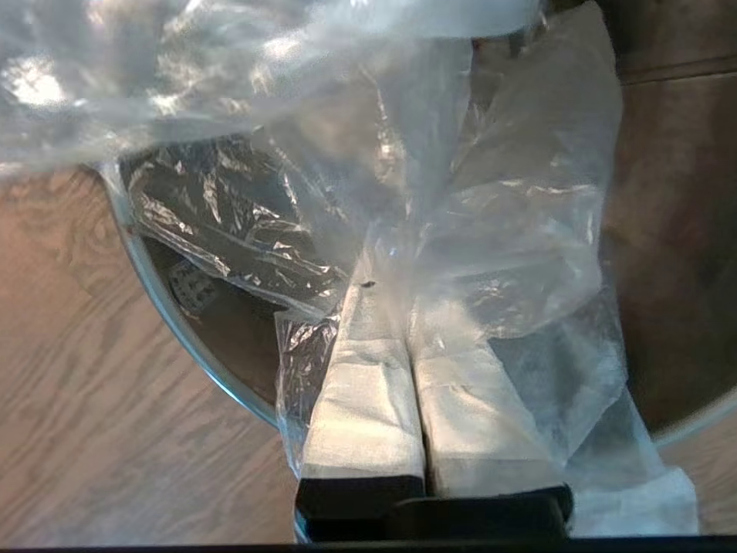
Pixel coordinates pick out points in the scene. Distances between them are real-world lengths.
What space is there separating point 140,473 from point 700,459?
0.57 metres

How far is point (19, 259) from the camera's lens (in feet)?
1.41

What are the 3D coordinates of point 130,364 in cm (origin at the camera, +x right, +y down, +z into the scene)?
(-22.4, 8.2, 46.1)

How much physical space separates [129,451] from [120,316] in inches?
5.79

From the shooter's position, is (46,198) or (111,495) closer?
(46,198)

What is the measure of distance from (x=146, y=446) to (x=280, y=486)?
0.461 ft

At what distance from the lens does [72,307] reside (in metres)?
0.45

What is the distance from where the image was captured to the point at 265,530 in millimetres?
521

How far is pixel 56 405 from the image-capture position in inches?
18.71

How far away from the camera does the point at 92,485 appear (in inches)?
19.78

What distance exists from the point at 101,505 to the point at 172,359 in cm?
19.5

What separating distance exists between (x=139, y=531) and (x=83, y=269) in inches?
11.49

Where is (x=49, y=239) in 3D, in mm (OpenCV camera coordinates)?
(-279, -32, 427)

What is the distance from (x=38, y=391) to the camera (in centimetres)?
47.1

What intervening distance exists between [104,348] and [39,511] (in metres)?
0.21

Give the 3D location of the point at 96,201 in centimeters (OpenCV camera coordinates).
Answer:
(-23.2, -6.4, 41.8)

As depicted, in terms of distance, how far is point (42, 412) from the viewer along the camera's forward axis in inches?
18.79

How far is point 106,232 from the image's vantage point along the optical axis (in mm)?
426

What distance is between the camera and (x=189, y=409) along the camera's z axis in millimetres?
477
